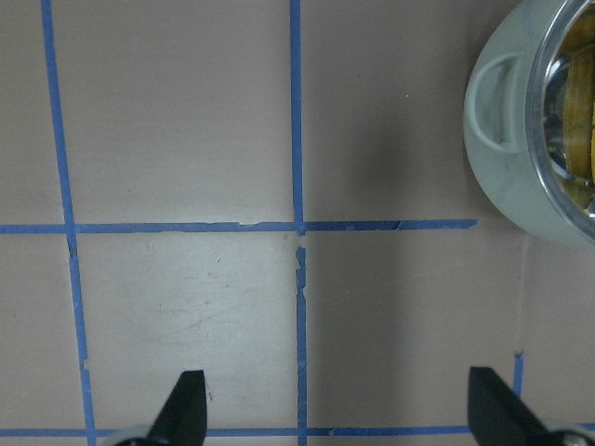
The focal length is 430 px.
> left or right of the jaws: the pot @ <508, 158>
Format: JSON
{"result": "right"}
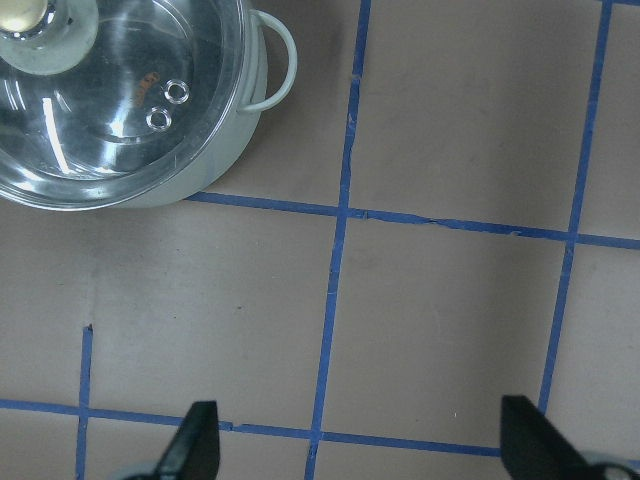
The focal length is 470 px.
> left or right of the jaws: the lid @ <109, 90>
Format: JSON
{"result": "left"}
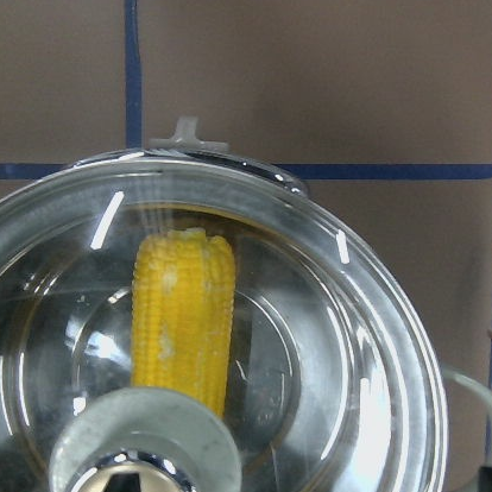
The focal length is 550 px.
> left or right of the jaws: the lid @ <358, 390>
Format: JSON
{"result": "right"}
